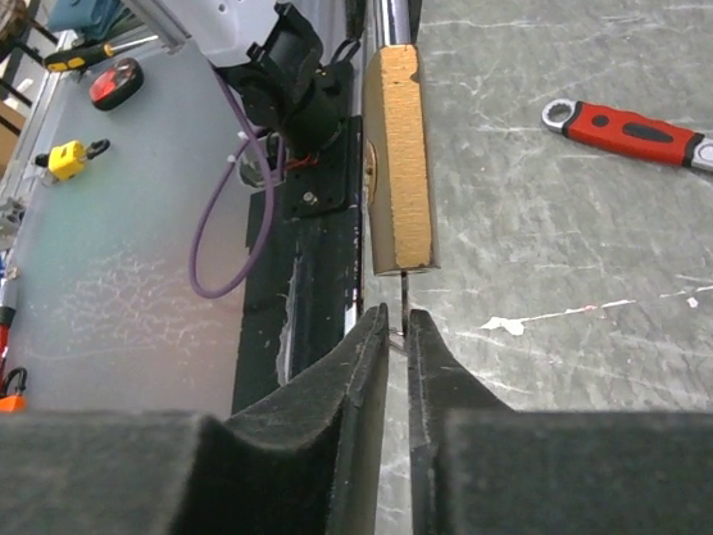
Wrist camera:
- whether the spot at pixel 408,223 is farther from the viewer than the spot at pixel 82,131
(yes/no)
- no
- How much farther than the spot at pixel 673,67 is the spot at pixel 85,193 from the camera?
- 30.9cm
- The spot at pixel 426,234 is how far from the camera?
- 12.0cm
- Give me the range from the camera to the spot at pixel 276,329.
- 51.6cm
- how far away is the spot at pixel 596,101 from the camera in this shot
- 46.8cm
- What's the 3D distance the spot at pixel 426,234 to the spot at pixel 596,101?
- 42.3cm
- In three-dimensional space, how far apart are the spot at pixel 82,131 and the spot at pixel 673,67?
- 76.3cm
